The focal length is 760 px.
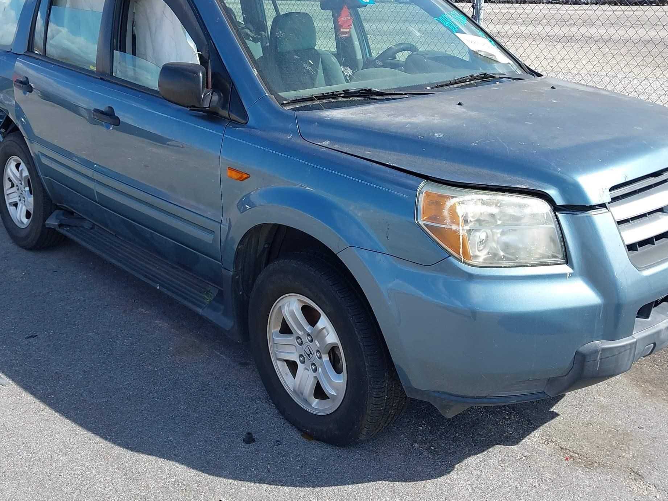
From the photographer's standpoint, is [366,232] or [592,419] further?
[592,419]

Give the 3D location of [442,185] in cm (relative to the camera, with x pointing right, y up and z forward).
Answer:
(38, 23, 265)

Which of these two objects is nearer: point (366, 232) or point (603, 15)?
point (366, 232)

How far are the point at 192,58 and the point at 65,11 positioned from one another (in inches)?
61.4

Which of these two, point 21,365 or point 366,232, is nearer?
point 366,232

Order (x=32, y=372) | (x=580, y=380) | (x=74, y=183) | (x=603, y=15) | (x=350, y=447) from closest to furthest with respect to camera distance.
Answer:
(x=580, y=380) < (x=350, y=447) < (x=32, y=372) < (x=74, y=183) < (x=603, y=15)

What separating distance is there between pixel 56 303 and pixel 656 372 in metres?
3.42

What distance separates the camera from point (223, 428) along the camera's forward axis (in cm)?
336

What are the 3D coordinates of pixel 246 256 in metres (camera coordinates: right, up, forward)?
(-0.40, -0.03, 3.45)

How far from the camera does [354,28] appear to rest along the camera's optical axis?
3.99m

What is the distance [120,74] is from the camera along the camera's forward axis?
4.09 m

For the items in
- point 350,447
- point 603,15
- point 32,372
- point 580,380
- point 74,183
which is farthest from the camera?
point 603,15

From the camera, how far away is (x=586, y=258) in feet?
8.51

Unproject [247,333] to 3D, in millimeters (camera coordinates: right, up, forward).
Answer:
(-411, -396, 3625)

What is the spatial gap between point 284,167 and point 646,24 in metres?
11.1

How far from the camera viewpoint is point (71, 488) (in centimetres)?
296

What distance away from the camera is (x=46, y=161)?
492 cm

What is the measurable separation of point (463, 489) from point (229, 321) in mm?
1305

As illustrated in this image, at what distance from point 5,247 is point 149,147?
2405mm

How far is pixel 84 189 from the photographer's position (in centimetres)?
456

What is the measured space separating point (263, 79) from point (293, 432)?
5.13 ft

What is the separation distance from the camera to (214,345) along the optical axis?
13.5 feet

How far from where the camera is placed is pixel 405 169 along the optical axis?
2.73 meters
